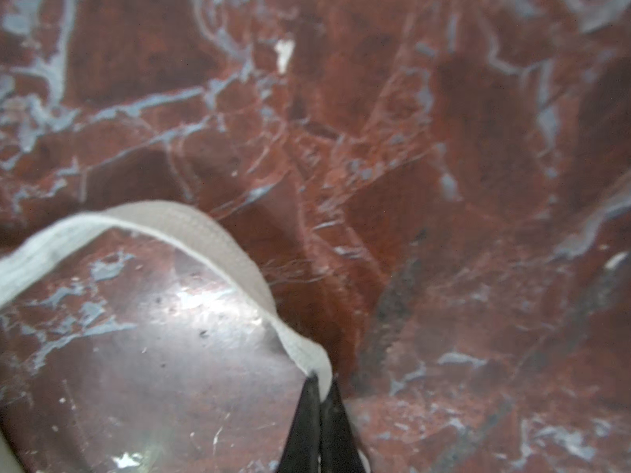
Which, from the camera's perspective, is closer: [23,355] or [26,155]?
[26,155]

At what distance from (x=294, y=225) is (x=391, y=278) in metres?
0.033

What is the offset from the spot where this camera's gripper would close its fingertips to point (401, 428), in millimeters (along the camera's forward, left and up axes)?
(5, -33, -16)

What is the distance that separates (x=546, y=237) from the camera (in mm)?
73

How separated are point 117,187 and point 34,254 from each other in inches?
1.54

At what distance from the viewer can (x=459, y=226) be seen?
2.92 inches

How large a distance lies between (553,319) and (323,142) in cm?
8.4

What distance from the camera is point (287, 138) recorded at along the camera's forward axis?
0.234ft

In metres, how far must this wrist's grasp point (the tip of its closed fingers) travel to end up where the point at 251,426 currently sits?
0.034

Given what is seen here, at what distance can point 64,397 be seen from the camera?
0.111m

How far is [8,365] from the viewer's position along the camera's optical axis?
108 millimetres

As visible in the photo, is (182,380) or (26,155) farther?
(182,380)

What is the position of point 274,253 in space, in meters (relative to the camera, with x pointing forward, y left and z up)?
(0.082, 0.013, -0.005)

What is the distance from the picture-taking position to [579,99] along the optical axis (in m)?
0.063

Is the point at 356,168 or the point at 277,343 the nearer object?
the point at 356,168

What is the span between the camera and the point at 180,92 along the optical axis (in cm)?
7.0

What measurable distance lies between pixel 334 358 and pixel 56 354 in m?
0.108

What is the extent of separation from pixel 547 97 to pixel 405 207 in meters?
0.040

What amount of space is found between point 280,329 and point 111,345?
67 millimetres

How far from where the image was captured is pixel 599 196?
0.068 metres

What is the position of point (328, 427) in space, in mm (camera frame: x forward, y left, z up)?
(71, -3, -47)

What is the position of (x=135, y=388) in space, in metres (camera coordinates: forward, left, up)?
(0.106, 0.071, -0.056)

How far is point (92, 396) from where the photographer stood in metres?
0.109

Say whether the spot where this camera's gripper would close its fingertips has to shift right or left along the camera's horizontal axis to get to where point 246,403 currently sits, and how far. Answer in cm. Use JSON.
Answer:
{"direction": "left", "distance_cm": 2.6}

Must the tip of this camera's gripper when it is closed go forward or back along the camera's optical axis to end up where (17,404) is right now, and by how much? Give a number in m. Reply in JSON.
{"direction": "forward", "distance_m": 0.021}
